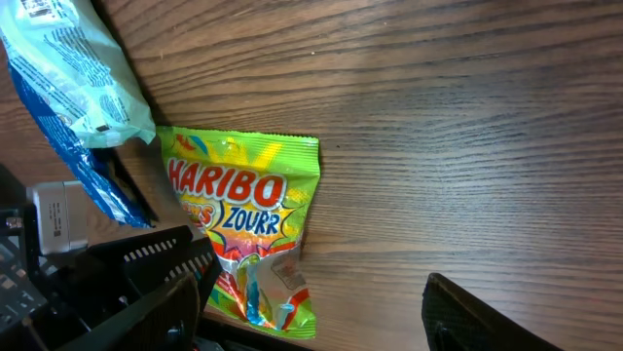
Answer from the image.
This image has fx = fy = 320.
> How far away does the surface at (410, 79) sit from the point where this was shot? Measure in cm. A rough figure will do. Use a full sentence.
The surface at (410, 79) lies at roughly 15 cm from the camera.
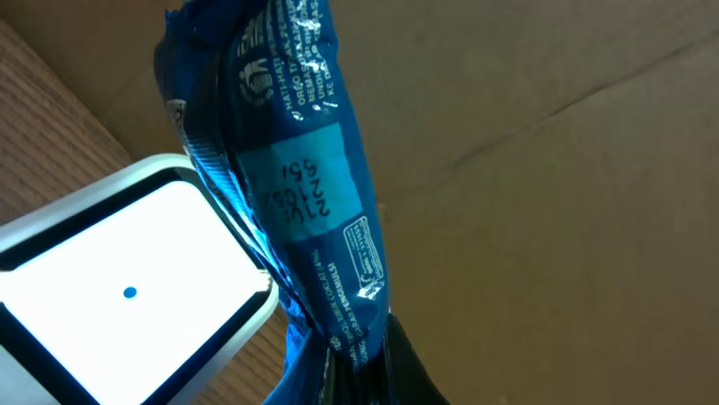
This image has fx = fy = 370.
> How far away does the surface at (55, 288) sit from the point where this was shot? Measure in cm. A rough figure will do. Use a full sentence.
The surface at (55, 288) lies at roughly 12 cm from the camera.
